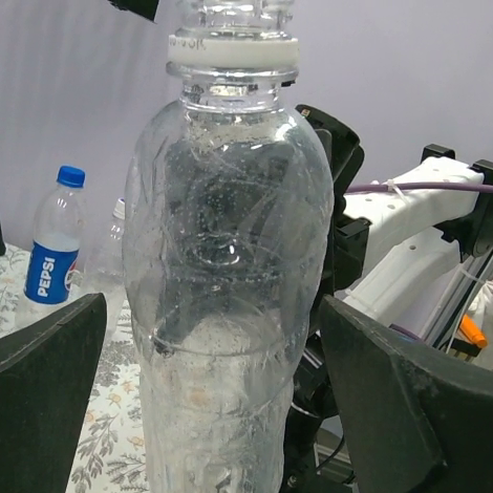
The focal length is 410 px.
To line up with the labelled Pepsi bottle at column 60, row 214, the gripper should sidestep left.
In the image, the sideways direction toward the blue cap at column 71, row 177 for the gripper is left.
